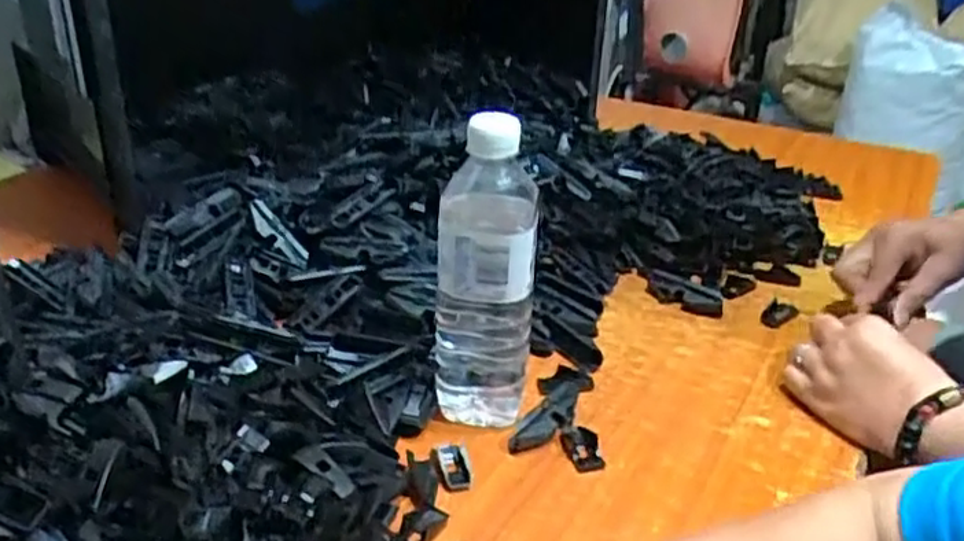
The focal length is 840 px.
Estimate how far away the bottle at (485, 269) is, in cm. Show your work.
Opposite edges: (497, 111), (473, 426)
True span ~ 21.0 cm
Span in pixels = sqrt((497 - 473)**2 + (426 - 111)**2) = 316 px
Depth = focal length * true span / span in pixels = 840 * 21.0 / 316 = 55.8 cm
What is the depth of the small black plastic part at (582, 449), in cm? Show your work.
Opposite edges: (575, 425), (588, 472)
True span ~ 3.3 cm
Span in pixels = sqrt((588 - 575)**2 + (472 - 425)**2) = 49 px
Depth = focal length * true span / span in pixels = 840 * 3.3 / 49 = 56.6 cm
